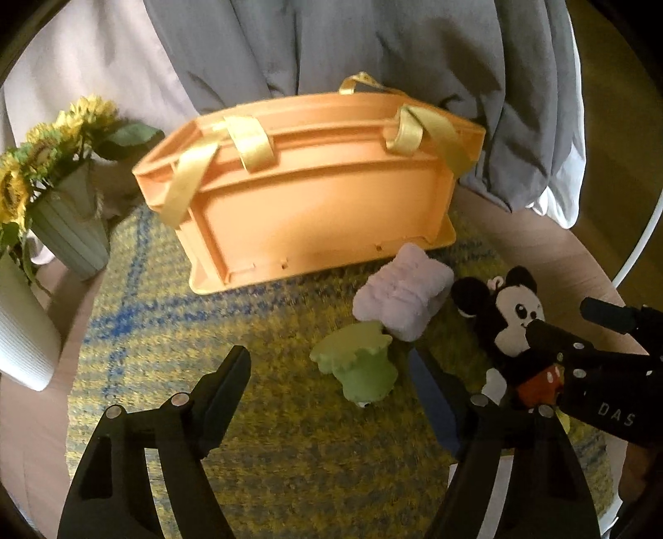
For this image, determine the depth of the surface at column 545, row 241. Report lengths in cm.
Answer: 28.8 centimetres
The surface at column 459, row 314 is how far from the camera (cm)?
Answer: 21.0 centimetres
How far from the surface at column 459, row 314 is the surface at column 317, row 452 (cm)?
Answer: 16.7 centimetres
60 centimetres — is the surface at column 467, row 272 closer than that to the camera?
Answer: yes
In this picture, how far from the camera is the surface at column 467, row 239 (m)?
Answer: 0.279 metres
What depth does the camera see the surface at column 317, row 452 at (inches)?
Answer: 5.6 inches
